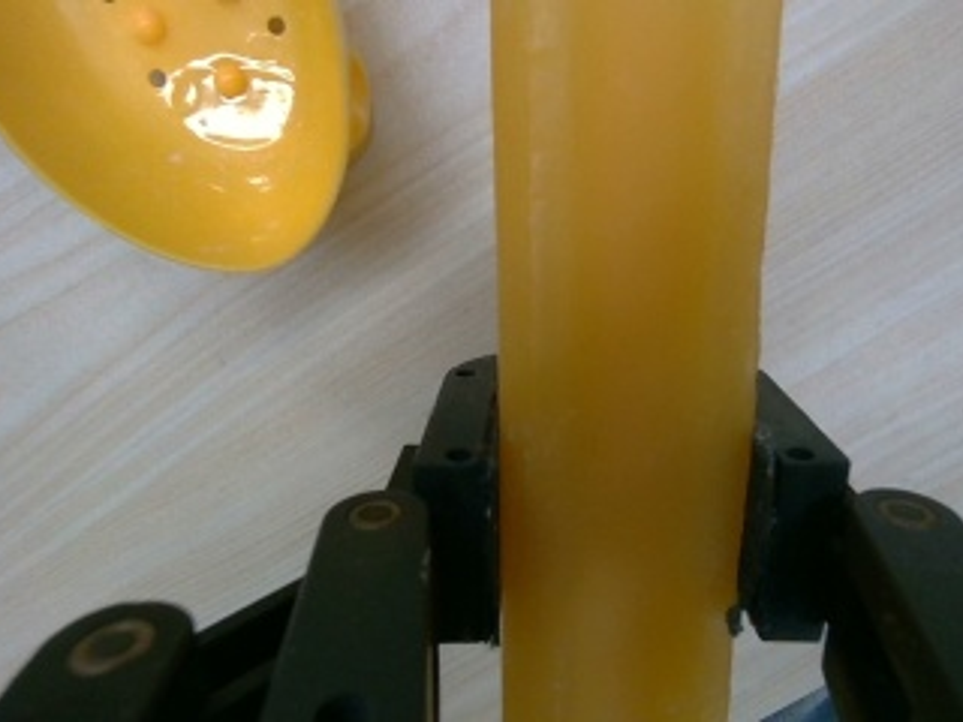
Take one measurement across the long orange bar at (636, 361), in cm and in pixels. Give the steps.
Real span ~ 3.1 cm
Edge pixels: (501, 361), (756, 361)
Apparent span = 756 - 501 = 255 px
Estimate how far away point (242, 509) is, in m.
0.20
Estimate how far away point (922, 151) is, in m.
0.20
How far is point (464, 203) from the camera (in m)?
0.19
